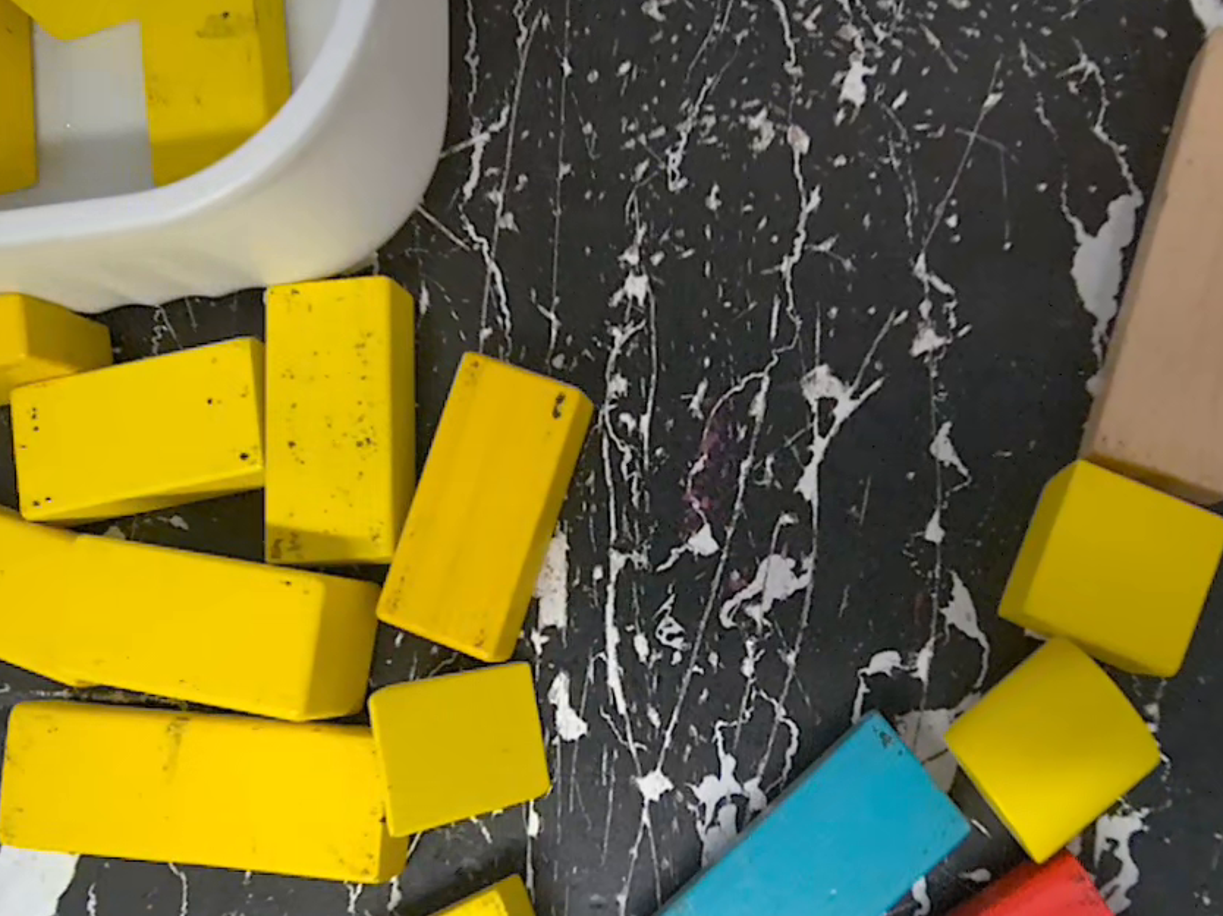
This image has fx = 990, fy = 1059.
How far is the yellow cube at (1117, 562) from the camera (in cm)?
17.9
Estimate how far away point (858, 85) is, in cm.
23.1
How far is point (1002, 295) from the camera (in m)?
0.223
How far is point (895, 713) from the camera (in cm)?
21.8
